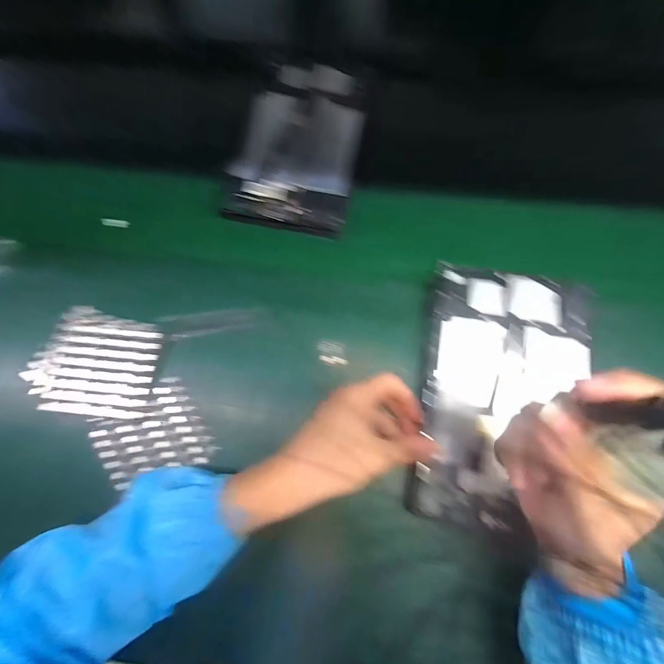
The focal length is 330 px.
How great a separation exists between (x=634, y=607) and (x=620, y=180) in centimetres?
53.9

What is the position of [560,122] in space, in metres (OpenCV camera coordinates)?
(0.364, -0.333, 0.521)

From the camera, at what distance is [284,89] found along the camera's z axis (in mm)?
420

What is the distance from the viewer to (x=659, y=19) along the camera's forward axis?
1.402ft

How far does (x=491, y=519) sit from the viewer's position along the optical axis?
0.282 meters

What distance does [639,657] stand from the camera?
19.5 cm

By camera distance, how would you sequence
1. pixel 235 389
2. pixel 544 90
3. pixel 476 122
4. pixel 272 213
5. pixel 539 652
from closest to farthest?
pixel 539 652 → pixel 272 213 → pixel 235 389 → pixel 544 90 → pixel 476 122

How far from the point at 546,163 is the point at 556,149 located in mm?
21

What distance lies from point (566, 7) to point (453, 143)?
8.50 inches

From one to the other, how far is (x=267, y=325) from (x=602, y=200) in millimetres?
537

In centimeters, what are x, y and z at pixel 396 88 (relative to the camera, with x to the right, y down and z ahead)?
(11.8, -44.5, 60.1)

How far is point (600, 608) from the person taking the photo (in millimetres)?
209

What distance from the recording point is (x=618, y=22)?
0.454 m

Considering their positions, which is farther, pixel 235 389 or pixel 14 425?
pixel 14 425

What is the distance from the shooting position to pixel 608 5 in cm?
45.8

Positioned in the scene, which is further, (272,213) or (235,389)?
(235,389)

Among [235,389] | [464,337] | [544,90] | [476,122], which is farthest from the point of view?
[476,122]

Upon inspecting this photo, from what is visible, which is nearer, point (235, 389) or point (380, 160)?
point (235, 389)

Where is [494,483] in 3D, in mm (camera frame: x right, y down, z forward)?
(144, 134, 291)

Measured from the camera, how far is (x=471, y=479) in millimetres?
294

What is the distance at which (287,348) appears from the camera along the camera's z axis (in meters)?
0.506

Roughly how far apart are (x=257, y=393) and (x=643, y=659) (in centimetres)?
42.3

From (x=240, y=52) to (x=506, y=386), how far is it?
2.554 ft
